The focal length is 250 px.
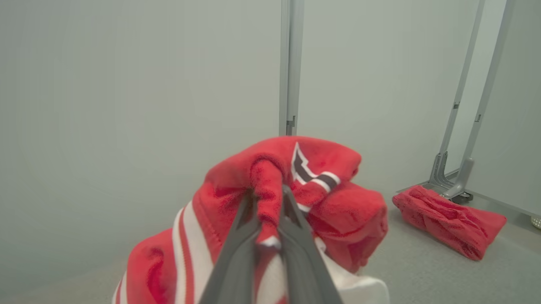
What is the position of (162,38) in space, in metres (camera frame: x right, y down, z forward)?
(-0.229, -0.242, 0.541)

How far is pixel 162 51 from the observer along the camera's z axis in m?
0.547

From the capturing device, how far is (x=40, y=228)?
501 millimetres

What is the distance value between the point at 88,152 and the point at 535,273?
82.3 cm

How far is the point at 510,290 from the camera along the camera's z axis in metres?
0.296

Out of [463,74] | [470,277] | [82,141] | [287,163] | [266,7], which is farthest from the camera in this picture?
[463,74]

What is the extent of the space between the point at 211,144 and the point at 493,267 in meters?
0.614

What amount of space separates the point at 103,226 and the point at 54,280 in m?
0.168

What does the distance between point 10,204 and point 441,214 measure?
808 mm

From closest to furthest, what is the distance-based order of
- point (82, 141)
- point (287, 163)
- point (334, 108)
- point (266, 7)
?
1. point (287, 163)
2. point (82, 141)
3. point (266, 7)
4. point (334, 108)

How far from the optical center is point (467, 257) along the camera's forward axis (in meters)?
0.356

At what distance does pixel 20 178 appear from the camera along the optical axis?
46.5 centimetres

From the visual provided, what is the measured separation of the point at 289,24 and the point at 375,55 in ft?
1.165

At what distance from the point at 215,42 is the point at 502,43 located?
1176mm

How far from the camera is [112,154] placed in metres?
0.543

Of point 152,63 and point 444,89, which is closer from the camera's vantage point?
point 152,63

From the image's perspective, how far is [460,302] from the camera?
0.278 meters

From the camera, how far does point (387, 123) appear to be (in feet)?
3.306

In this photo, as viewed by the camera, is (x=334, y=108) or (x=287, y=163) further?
(x=334, y=108)

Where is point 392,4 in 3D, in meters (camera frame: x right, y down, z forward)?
(0.402, -0.490, 0.839)

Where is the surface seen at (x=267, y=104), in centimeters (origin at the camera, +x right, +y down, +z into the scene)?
(-0.8, -13.4, 71.6)

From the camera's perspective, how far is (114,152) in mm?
544

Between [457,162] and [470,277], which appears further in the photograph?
[457,162]
